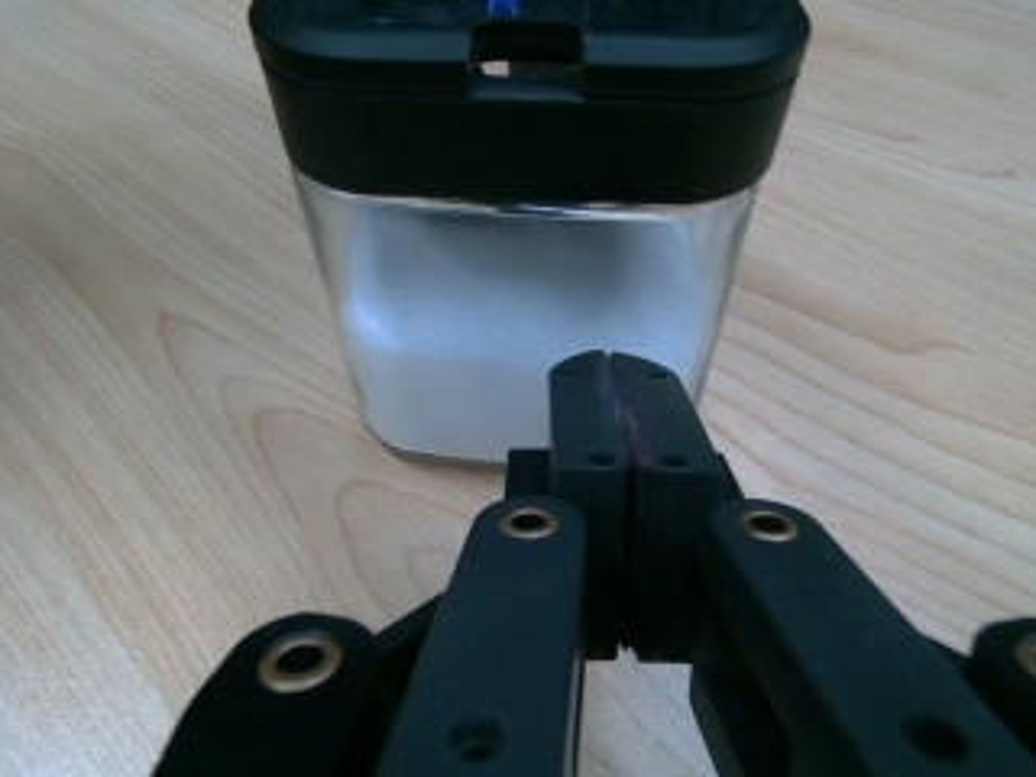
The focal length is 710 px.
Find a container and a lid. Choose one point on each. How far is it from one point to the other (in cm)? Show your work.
Container: pixel (529, 140), depth ≈ 8.9 cm
Lid: pixel (458, 98), depth ≈ 8.5 cm
Difference across the image ≈ 0.9 cm
Depth difference = 8.9 − 8.5 = 0.4 cm
Straight-line distance = √(difference across the image² + depth difference²) = √(0.9² + 0.4²) = 1.0 cm
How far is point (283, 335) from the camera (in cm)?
17.3
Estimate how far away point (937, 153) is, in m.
0.24
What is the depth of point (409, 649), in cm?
6.6
